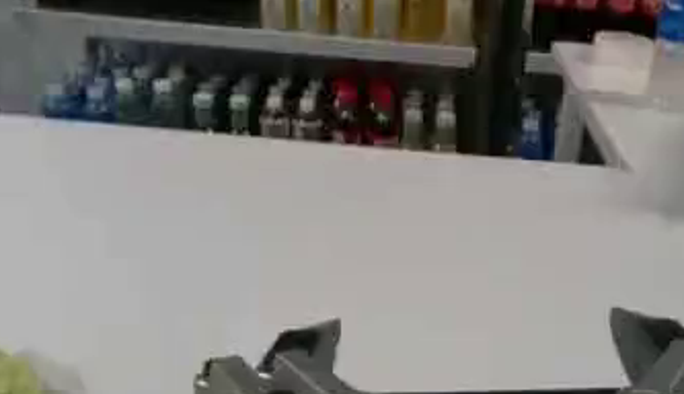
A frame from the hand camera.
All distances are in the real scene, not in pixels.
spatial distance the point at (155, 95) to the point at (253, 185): 36.8 in.
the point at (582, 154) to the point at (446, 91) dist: 15.9 in.
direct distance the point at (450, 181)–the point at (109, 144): 12.4 in.
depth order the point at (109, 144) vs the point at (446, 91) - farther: The point at (446, 91).
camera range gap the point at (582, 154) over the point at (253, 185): 25.2 in.
